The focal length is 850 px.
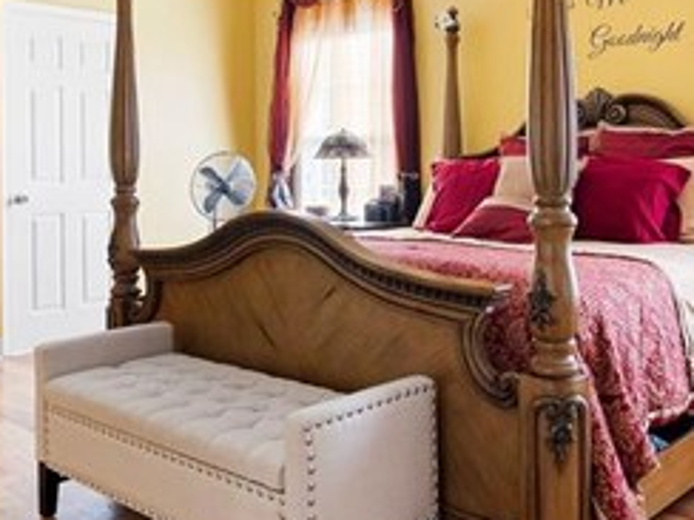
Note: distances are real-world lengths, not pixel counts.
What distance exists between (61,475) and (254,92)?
4056 mm

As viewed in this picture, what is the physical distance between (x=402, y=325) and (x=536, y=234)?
0.49 meters

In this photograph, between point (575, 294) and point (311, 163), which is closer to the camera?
point (575, 294)

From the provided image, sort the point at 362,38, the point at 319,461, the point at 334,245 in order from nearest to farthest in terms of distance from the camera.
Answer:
the point at 319,461 < the point at 334,245 < the point at 362,38

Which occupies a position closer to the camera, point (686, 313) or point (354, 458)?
point (354, 458)

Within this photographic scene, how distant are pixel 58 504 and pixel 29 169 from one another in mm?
2698

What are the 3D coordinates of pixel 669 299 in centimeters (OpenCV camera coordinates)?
(98, 11, 275)

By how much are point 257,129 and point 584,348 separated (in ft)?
14.3

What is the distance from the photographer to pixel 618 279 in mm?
2644

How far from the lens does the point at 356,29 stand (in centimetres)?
548

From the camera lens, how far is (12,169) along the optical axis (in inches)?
195

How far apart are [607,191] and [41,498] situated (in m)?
2.42

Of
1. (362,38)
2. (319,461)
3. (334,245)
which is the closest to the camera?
(319,461)

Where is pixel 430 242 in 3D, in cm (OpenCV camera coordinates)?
(31, -8, 331)

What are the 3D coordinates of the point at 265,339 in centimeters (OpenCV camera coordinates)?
(-28, 25, 286)

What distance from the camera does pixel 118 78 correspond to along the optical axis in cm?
318

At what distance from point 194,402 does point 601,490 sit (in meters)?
1.10

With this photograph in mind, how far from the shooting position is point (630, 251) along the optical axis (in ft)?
10.3

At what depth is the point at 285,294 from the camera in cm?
279

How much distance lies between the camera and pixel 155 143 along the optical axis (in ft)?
18.8

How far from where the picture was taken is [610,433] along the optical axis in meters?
2.39

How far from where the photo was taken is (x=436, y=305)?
238 cm

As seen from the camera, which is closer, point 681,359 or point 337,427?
point 337,427
